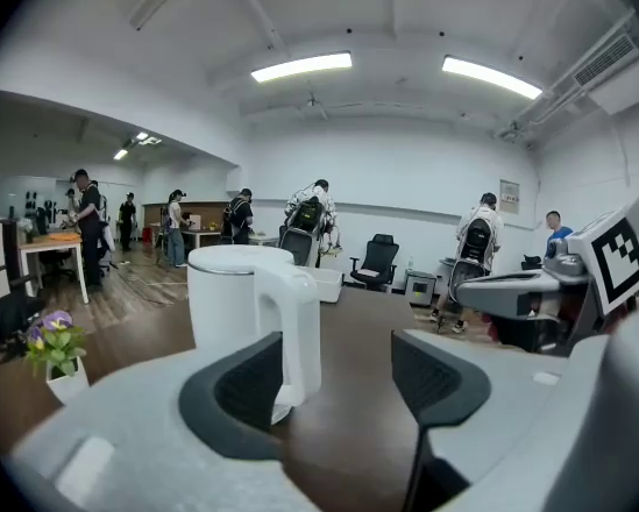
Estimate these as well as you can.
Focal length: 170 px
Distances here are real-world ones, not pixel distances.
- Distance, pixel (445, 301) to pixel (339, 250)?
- They're about 157.4cm apart.
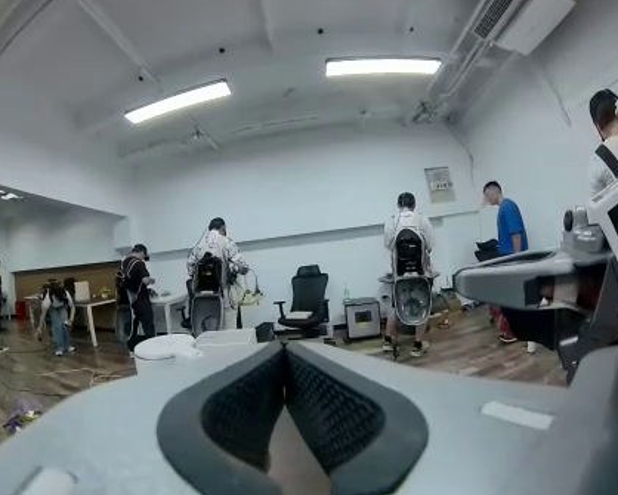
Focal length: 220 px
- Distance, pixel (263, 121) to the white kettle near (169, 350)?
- They're about 304.6cm apart.
